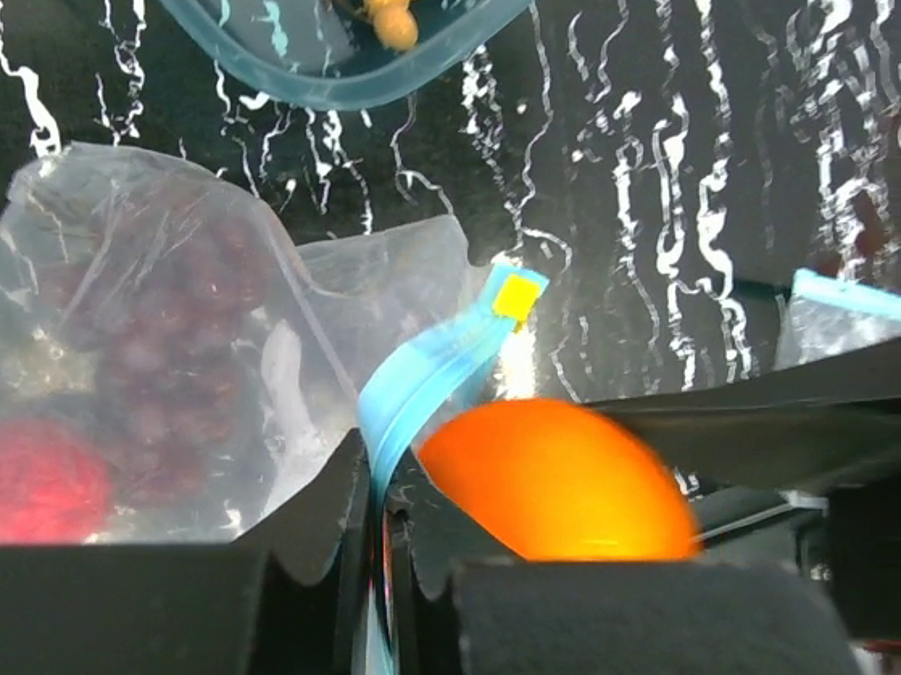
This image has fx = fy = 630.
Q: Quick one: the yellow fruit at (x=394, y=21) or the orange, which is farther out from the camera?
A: The yellow fruit.
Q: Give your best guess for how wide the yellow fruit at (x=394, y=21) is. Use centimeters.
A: 2.1 cm.
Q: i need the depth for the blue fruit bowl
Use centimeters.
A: 34.1 cm.
